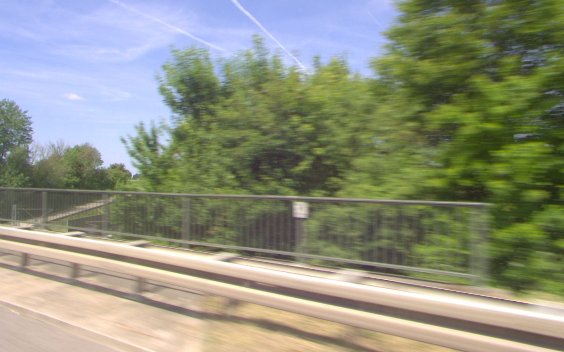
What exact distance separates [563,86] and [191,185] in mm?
8031

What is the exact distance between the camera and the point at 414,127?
7227mm

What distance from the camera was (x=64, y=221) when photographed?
932 centimetres

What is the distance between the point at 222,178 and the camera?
10.2m

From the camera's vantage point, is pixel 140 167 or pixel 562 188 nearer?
pixel 562 188

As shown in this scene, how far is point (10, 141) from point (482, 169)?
233 feet

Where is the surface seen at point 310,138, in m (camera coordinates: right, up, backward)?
(0.65, 0.81, -8.76)

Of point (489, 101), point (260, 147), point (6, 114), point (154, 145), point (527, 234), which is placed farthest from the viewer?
point (6, 114)

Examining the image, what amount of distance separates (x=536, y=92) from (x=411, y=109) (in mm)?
2311

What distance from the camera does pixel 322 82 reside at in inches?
366

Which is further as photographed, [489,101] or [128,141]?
[128,141]

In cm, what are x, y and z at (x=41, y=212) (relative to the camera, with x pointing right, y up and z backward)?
(-606, -87, -1002)

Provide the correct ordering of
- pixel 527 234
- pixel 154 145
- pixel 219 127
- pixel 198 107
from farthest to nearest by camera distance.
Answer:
pixel 154 145 > pixel 198 107 > pixel 219 127 > pixel 527 234

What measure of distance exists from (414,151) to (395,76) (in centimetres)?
190

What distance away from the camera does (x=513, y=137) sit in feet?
19.1

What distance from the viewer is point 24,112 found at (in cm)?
6287

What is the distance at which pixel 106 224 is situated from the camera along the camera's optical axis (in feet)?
27.9

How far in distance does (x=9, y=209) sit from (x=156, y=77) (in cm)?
531

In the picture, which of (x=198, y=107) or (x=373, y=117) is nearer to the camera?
(x=373, y=117)

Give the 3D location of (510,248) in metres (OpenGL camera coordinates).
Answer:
(3.35, -1.02, -5.71)

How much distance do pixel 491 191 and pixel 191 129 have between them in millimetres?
8554

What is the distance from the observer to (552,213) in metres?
5.91

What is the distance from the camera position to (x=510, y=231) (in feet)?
19.5
